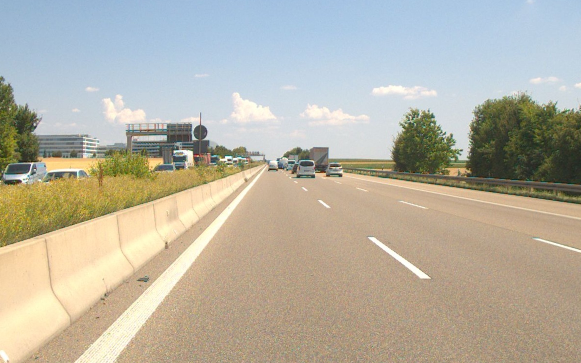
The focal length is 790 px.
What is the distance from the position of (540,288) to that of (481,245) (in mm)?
5579

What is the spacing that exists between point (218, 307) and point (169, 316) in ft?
2.22

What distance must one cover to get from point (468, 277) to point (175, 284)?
4063mm

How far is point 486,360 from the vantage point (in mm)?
6372

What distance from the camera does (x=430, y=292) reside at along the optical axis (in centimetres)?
968

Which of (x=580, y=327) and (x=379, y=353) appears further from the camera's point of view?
(x=580, y=327)

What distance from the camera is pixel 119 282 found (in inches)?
390

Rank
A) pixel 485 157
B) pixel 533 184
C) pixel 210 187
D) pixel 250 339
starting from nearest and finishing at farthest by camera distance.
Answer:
pixel 250 339, pixel 210 187, pixel 533 184, pixel 485 157

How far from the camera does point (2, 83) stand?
6940cm

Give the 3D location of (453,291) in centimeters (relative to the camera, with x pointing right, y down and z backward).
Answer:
(203, 129, -982)

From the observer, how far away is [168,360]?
20.6ft

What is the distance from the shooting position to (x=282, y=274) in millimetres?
11212

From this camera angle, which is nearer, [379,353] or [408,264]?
[379,353]

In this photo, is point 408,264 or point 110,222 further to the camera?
point 408,264

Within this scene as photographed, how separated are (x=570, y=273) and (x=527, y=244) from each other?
4340 millimetres

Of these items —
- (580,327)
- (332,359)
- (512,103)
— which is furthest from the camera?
(512,103)

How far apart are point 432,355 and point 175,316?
281 centimetres

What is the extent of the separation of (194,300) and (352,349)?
9.20ft

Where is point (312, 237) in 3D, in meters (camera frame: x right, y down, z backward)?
(0.47, 1.15, -16.88)

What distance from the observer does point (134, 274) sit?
1083 cm

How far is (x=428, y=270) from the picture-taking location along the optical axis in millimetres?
11840

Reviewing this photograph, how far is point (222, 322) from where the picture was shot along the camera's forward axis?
7.80m

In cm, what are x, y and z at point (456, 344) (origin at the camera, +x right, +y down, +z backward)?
(146, 136, -693)
